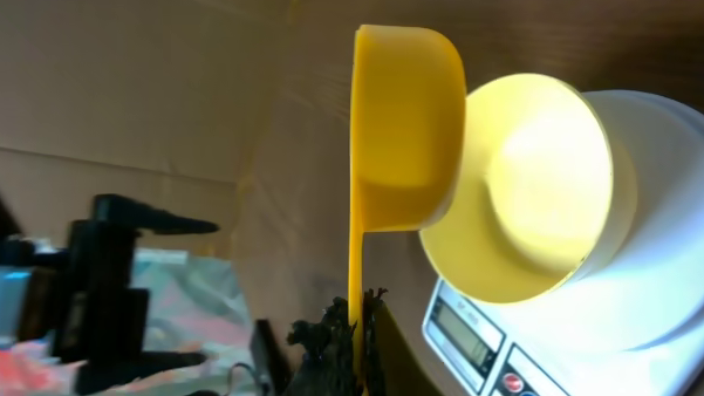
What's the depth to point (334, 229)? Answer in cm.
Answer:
51.6
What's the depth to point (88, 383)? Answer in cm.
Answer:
25.3
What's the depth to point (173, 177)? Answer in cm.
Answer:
88.7
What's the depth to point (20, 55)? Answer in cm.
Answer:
69.2
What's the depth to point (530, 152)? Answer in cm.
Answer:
22.6
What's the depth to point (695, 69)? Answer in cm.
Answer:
20.0
